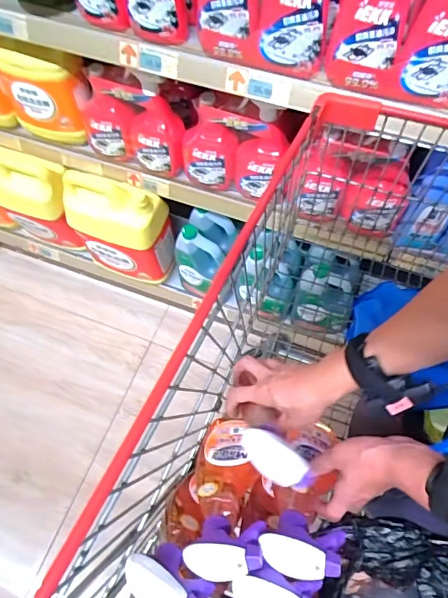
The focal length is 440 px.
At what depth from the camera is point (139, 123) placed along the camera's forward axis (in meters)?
0.930

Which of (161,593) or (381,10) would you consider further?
(381,10)

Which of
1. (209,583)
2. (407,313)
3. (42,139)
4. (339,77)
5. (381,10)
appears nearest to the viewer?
(407,313)

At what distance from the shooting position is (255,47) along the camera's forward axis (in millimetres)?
656

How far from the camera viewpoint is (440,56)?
23.05 inches

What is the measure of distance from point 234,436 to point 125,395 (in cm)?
67.4

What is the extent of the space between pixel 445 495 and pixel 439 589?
0.986 feet

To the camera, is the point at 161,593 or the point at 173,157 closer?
the point at 161,593

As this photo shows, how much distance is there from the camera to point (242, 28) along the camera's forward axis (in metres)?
0.643

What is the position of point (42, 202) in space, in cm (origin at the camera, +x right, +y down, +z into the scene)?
(-42.0, -22.2, 101.8)

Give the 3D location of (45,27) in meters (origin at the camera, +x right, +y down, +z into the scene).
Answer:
(-0.304, -0.464, 0.752)

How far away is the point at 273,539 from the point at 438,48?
2.096 feet

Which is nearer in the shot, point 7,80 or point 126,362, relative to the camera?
point 7,80

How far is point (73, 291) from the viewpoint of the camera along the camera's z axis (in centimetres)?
138.9

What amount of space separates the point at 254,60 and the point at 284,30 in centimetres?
6.5

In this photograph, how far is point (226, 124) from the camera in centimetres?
83.5

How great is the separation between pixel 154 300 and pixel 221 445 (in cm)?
81.8

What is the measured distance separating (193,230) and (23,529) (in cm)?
84.8

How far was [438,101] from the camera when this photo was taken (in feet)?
2.085

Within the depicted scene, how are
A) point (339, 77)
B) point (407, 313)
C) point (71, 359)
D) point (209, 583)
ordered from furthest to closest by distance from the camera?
1. point (71, 359)
2. point (339, 77)
3. point (209, 583)
4. point (407, 313)

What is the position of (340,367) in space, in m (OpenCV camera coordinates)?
(0.125, 0.073, 0.474)

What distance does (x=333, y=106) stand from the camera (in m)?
0.571

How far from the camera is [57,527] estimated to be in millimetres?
1097
